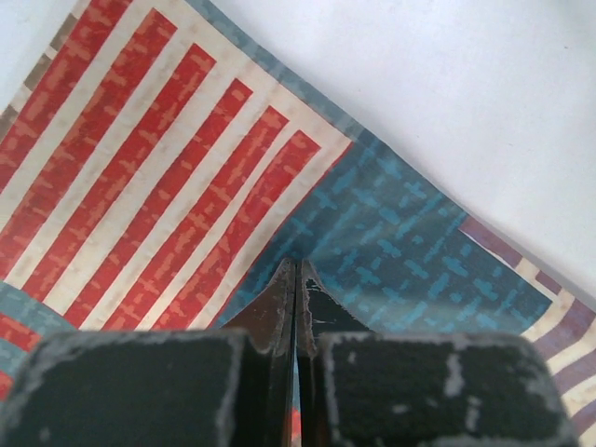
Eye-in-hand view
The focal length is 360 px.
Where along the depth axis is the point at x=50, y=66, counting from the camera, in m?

0.146 m

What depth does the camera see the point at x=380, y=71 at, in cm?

14.6 cm

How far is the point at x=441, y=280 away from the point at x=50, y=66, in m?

0.183 m

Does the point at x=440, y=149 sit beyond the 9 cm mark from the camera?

Yes

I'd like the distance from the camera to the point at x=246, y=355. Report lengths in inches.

1.5 in

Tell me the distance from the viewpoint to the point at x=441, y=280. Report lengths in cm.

15.1 cm

